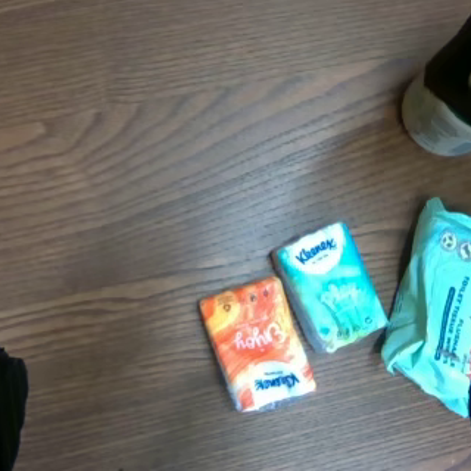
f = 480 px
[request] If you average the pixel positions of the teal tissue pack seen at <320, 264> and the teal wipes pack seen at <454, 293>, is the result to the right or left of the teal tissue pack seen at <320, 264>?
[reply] right
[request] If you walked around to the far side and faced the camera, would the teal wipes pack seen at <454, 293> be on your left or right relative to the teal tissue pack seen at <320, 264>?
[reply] left
